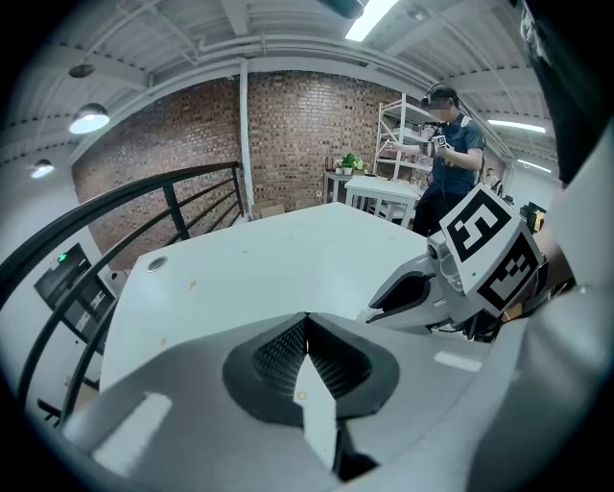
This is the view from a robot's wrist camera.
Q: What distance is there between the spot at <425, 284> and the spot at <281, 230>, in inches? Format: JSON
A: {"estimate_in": 14.1}
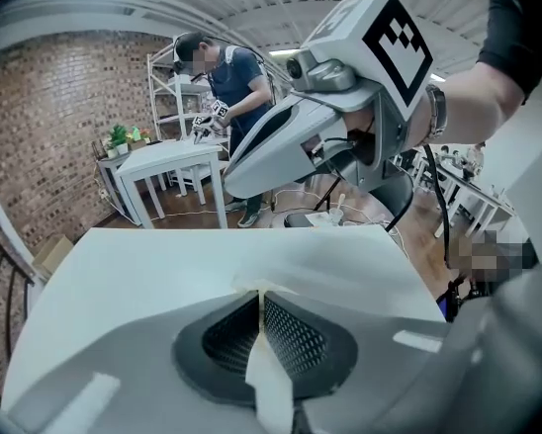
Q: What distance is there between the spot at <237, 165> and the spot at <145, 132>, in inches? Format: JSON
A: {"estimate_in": 77.4}
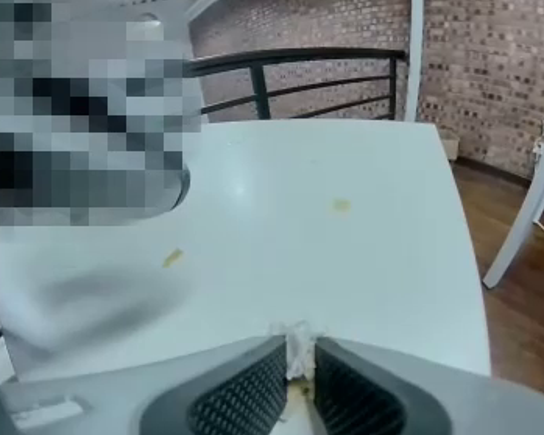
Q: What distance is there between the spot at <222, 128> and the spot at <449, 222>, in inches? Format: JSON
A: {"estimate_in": 20.7}
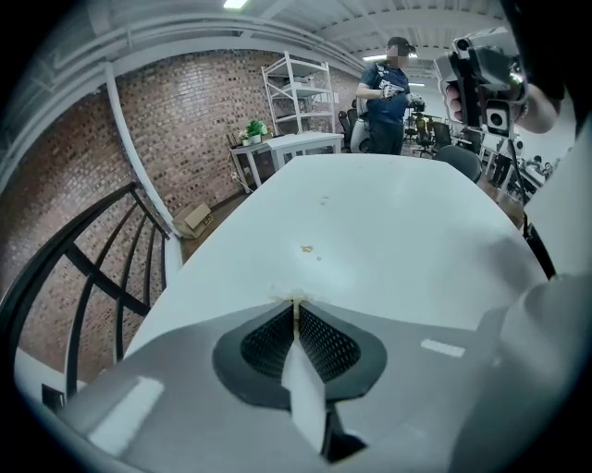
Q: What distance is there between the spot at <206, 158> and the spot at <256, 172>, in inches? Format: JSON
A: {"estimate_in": 30.4}
